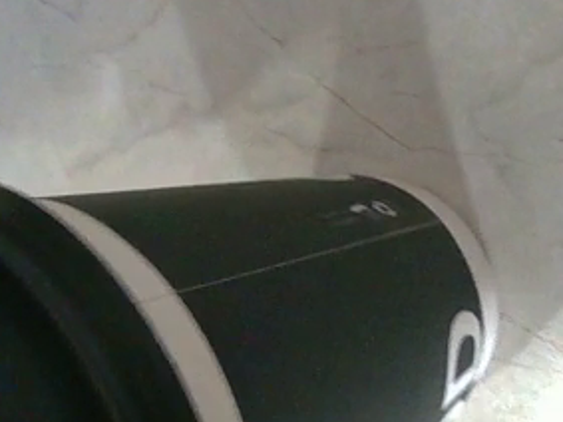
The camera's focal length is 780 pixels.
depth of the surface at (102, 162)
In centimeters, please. About 26.0 centimeters
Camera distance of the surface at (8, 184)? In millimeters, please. About 299 millimeters
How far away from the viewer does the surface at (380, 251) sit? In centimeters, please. About 14.3 centimeters
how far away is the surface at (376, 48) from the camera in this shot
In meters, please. About 0.185 meters
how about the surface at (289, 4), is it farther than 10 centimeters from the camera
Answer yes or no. Yes
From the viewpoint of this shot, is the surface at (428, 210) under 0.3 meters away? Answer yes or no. Yes
